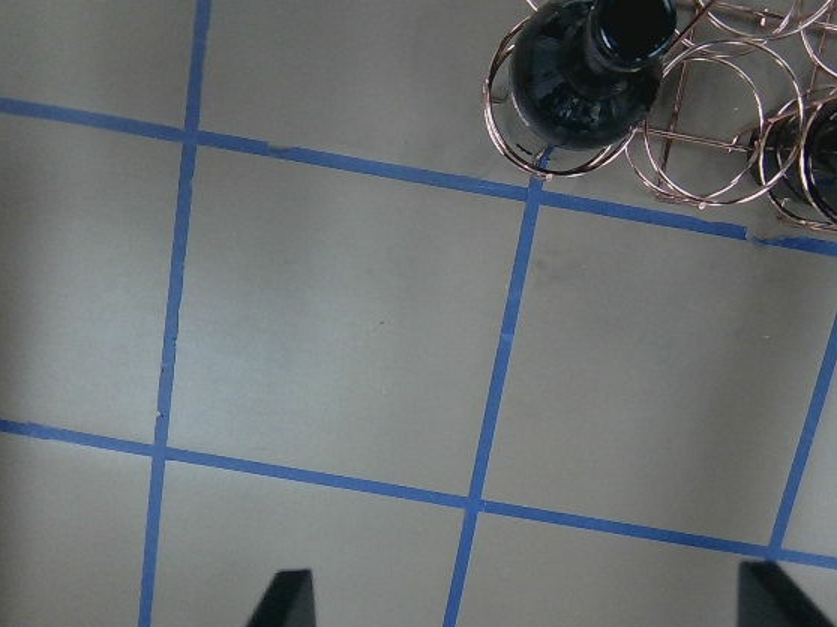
Question: How much space is there between your fingertips and the bottle at pixel (567,53), in cm? Format: JSON
Answer: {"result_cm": 22}

